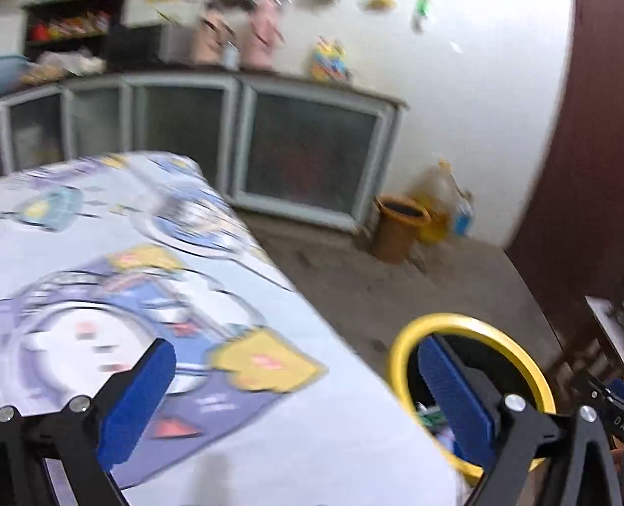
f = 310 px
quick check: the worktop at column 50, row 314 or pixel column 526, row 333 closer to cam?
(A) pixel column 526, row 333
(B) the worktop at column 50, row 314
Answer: (B)
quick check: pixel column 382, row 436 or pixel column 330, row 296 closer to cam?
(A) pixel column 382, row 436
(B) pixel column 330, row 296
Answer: (A)
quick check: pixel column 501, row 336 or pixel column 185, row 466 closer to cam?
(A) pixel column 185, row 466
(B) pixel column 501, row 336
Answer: (A)
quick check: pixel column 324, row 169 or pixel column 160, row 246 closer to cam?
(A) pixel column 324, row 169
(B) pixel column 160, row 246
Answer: (B)
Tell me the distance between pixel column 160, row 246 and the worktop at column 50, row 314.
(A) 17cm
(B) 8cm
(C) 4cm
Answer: (A)
